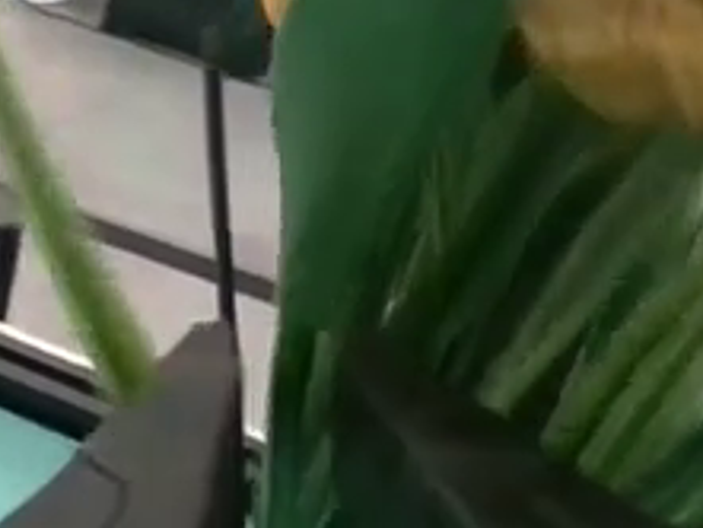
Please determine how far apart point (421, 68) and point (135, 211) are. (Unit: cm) 194.3 centimetres
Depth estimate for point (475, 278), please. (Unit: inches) 4.0 inches
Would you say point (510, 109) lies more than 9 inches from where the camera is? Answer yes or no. no
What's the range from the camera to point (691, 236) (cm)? 10.1 centimetres
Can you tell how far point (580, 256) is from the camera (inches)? 4.0 inches
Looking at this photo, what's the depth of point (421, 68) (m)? 0.094 metres
